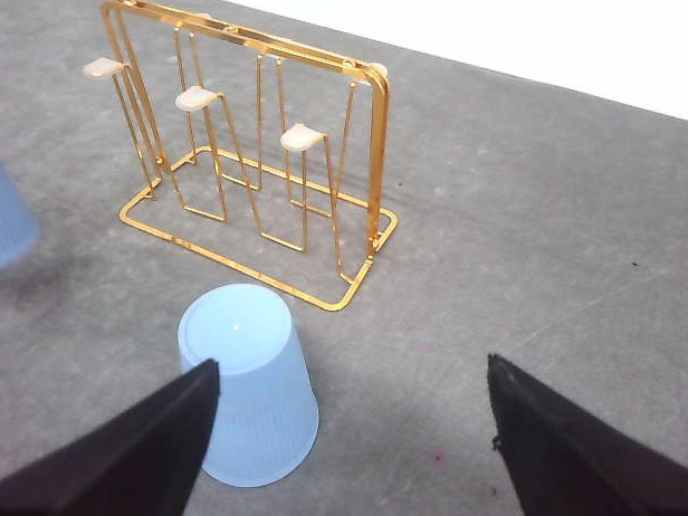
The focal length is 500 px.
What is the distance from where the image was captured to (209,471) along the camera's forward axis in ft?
1.01

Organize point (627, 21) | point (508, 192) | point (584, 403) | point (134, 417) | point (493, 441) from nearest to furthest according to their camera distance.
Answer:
point (134, 417) → point (493, 441) → point (584, 403) → point (508, 192) → point (627, 21)

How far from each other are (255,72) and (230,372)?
1.676 ft

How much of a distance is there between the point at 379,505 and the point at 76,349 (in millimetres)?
239

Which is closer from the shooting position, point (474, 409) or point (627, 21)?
point (474, 409)

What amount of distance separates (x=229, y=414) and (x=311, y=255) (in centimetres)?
19.9

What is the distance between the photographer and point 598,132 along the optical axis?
1.916 feet

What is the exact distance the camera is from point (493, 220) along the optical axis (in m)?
0.48

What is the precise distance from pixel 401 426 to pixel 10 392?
264mm

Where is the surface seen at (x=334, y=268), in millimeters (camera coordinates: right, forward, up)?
(-8, 430, -9)

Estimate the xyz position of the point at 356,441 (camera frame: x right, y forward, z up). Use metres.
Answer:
(0.008, 0.329, -0.119)

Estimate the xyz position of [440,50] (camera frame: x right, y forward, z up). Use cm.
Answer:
(13.5, 70.3, 28.9)

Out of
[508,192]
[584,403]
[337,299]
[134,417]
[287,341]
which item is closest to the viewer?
[134,417]

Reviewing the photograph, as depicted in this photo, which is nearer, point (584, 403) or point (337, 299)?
point (584, 403)

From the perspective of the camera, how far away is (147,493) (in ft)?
0.29

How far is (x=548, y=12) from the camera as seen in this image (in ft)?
1.98

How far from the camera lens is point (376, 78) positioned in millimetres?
310

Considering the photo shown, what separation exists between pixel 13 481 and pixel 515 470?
0.302ft

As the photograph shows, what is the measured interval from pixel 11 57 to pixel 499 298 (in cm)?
67.7

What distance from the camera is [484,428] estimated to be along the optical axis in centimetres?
33.8

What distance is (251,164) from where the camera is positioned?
52.2cm

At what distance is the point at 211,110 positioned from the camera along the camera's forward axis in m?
0.59

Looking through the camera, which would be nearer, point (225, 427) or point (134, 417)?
point (134, 417)
